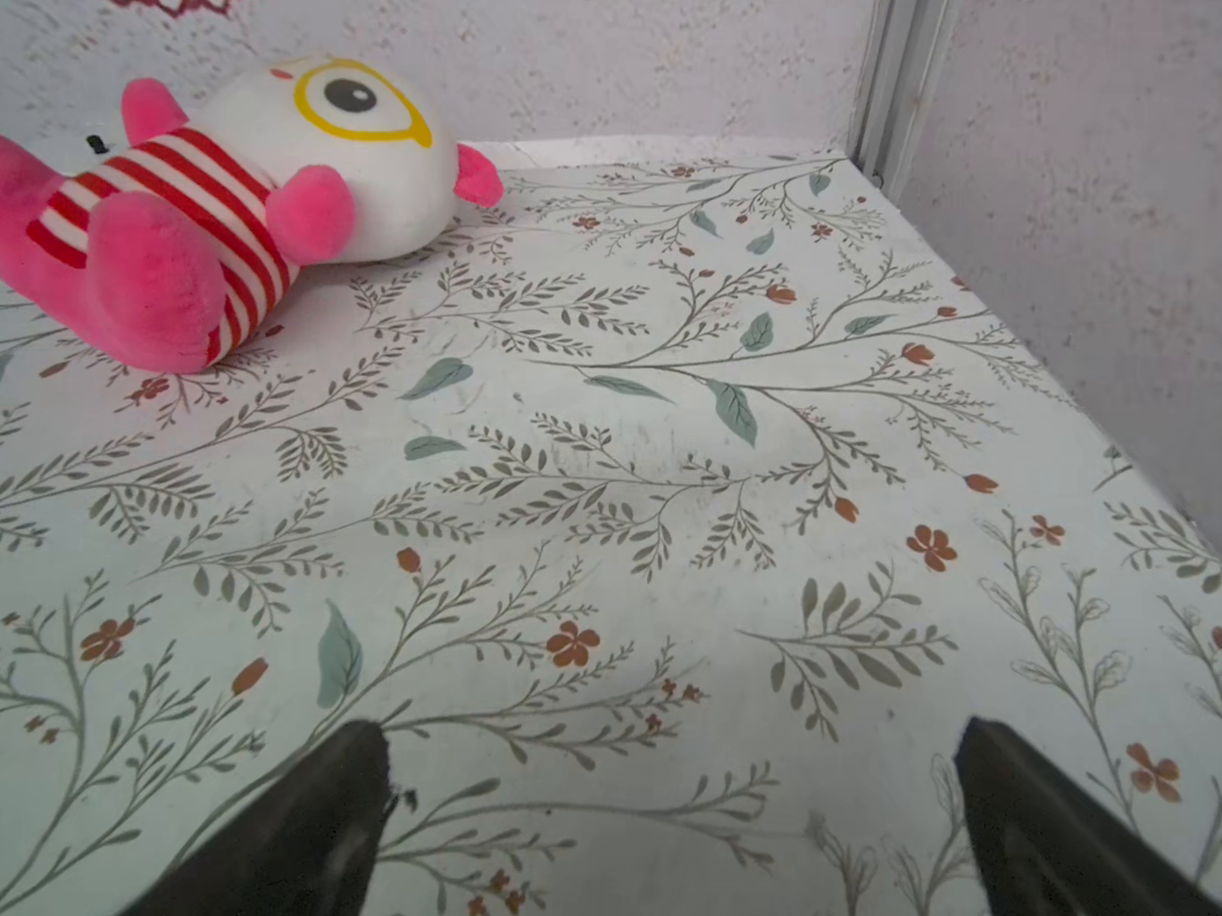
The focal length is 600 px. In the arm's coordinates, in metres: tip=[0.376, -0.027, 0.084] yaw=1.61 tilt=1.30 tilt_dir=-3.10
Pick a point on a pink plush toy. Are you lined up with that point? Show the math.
Pink plush toy: pixel (162, 248)
Going straight down, the gripper lands at: (674, 888)
Offset right in the picture ≈ -0.188 m
Offset up in the picture ≈ 0.159 m
Picture right, in the arm's axes = (cos(yaw), sin(yaw)) = (cos(1.61), sin(1.61)) = (-0.039, 0.999)
Picture up, in the arm's axes = (-sin(yaw), cos(yaw)) = (-0.999, -0.039)
Move = offset right × picture right + offset up × picture up = -0.188 × (-0.039, 0.999) + 0.159 × (-0.999, -0.039) = (-0.152, -0.194) m
New position = tip + move = (0.376, -0.027) + (-0.152, -0.194) = (0.224, -0.221) m
Distance to move = √((-0.152)² + (-0.194)²) = 0.246 m
Lined up (within 0.02 m)? 0.246 ≥ 0.02, so no
